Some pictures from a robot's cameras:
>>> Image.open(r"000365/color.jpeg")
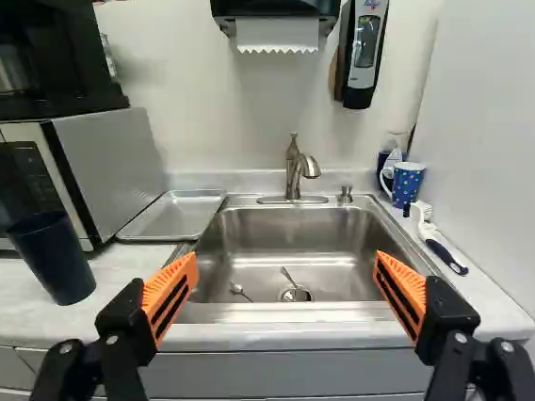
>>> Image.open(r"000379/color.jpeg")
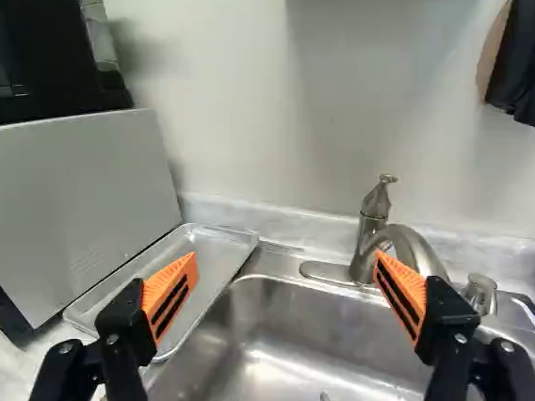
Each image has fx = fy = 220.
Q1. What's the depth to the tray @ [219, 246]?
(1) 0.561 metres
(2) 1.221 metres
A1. 1

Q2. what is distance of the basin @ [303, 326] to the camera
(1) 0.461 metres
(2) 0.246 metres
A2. 1

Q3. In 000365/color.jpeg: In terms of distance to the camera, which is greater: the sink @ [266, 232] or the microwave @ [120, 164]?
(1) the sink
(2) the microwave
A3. 1

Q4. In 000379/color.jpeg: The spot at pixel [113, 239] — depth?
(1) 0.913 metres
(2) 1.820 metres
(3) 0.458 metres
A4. 3

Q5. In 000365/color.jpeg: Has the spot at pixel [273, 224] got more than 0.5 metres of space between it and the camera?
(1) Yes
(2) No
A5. 1

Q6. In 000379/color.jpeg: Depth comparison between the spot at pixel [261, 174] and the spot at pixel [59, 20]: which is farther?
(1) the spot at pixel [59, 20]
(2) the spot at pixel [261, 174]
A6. 2

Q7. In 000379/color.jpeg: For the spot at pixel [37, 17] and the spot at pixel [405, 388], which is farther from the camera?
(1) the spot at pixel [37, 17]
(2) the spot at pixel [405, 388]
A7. 2

